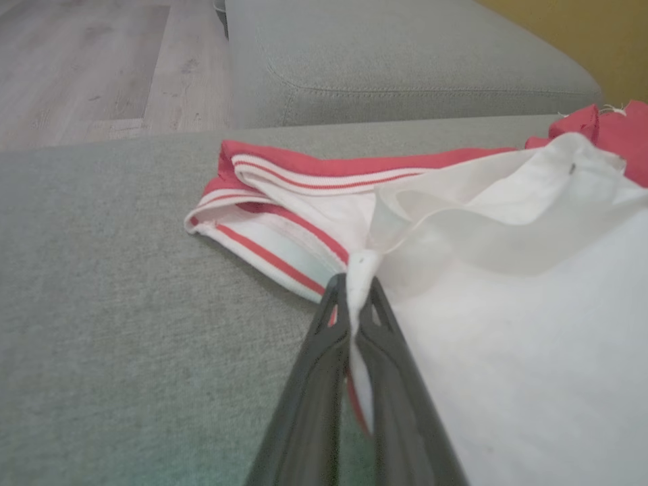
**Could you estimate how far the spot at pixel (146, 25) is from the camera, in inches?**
Maybe 59.0 in.

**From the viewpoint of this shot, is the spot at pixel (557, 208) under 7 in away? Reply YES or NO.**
YES

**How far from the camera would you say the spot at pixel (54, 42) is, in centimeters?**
130.0 cm or so.

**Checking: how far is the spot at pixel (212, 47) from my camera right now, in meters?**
Looks like 1.360 m.

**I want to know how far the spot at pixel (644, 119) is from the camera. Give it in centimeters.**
Depth: 23.4 cm.

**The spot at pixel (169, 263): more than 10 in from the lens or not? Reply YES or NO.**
NO

